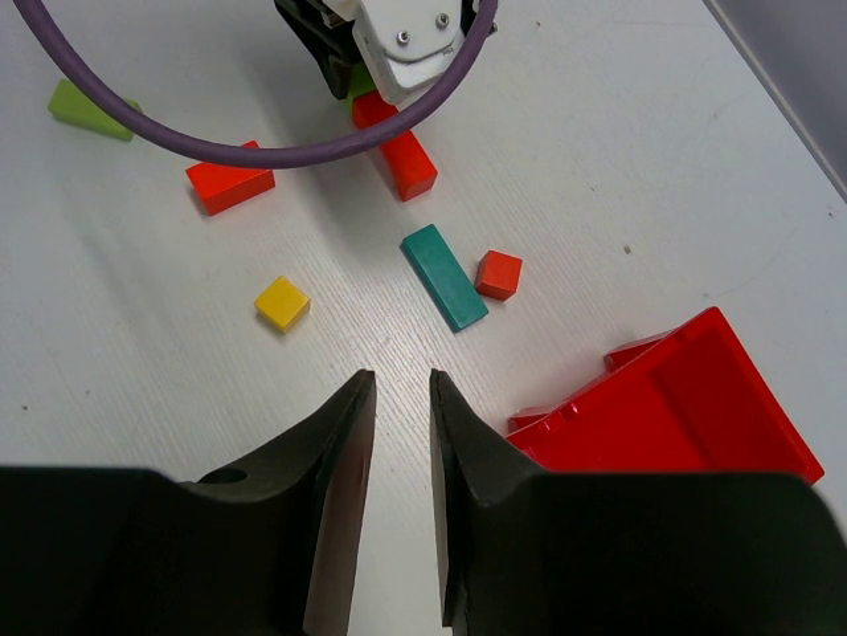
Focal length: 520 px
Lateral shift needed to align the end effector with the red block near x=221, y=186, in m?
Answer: 0.126 metres to the left, more or less.
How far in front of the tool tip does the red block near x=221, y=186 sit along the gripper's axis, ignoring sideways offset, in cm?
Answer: I'd say 19.8 centimetres.
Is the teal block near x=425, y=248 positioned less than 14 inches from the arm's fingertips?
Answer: Yes.
